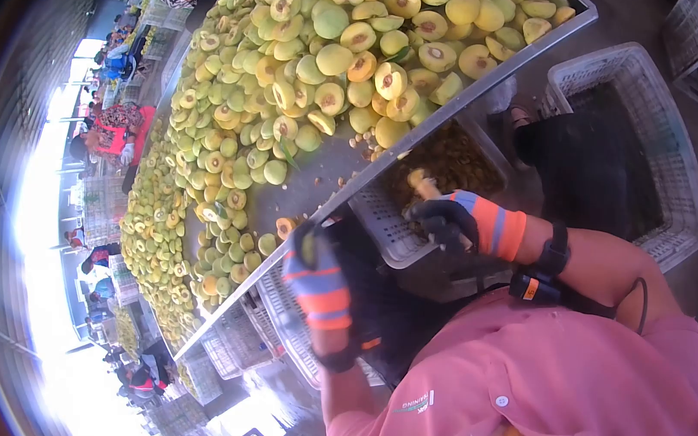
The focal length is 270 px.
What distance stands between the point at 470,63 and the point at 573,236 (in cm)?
29.6

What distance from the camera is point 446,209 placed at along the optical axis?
31.4cm

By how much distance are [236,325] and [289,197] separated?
989mm

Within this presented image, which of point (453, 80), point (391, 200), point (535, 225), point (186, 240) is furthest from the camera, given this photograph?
point (186, 240)

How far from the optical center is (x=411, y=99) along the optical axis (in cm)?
37.6

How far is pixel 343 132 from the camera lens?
0.513 metres

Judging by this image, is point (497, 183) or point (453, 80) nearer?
point (453, 80)

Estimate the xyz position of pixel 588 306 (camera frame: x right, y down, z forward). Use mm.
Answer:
(327, 119, 237)

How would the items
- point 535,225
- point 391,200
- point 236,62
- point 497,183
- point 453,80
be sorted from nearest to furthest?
point 535,225 < point 453,80 < point 236,62 < point 497,183 < point 391,200

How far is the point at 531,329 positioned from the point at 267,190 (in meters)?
0.620

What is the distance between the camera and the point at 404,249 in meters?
0.707

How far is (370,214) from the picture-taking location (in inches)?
26.98

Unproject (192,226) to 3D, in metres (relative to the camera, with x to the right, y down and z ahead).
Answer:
(-0.643, 0.025, 0.949)

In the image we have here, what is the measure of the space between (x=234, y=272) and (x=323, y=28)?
0.631m

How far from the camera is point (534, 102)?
63.0cm

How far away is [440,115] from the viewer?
14.27 inches

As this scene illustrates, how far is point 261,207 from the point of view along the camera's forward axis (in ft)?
2.198

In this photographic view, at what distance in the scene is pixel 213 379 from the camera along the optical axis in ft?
6.579

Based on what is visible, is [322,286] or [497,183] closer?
[322,286]

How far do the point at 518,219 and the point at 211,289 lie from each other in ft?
2.722

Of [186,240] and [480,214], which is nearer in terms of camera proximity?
[480,214]

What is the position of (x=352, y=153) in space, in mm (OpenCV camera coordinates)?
(5, -126, 505)

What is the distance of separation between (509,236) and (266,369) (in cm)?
167.6
